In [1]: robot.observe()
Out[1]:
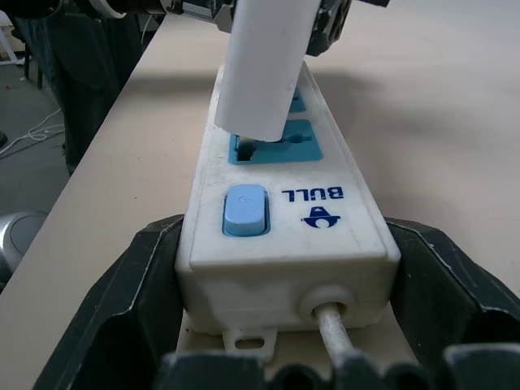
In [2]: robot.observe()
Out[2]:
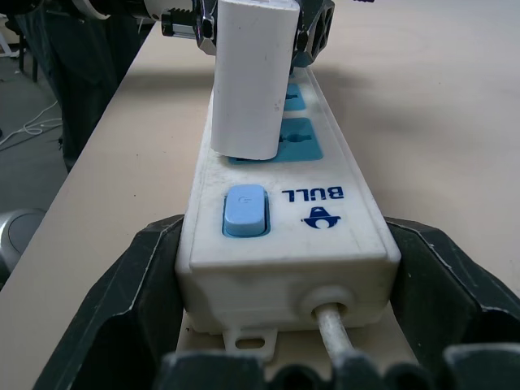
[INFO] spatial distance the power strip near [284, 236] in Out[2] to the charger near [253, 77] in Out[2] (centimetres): 4.3
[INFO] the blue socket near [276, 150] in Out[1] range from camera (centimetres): 10.8
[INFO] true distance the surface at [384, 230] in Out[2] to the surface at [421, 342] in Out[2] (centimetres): 2.6
